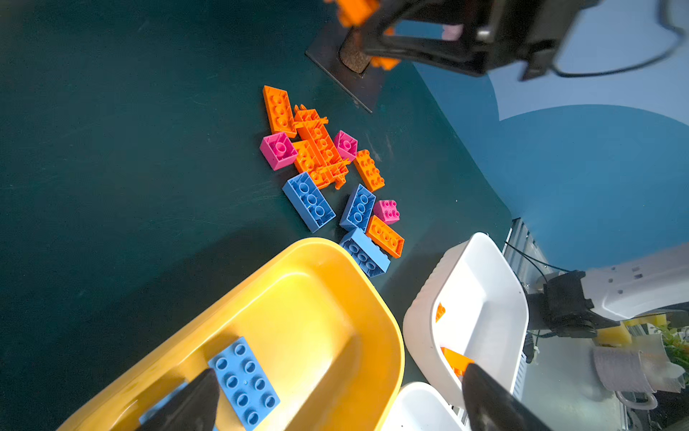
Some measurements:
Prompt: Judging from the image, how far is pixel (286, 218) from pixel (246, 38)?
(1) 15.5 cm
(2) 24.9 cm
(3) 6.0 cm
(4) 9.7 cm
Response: (2) 24.9 cm

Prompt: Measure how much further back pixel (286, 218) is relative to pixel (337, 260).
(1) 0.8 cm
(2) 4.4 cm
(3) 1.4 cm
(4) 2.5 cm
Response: (2) 4.4 cm

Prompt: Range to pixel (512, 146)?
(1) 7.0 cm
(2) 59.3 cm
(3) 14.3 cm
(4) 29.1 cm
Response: (2) 59.3 cm

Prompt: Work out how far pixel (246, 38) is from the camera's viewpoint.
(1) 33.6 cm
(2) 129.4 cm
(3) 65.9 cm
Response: (1) 33.6 cm

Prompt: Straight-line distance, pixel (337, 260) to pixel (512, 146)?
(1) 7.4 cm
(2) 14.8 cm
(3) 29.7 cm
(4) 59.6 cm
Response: (4) 59.6 cm

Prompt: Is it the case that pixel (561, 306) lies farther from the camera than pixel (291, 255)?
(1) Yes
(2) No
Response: (1) Yes

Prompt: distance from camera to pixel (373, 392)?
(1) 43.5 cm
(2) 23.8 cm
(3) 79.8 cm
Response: (2) 23.8 cm

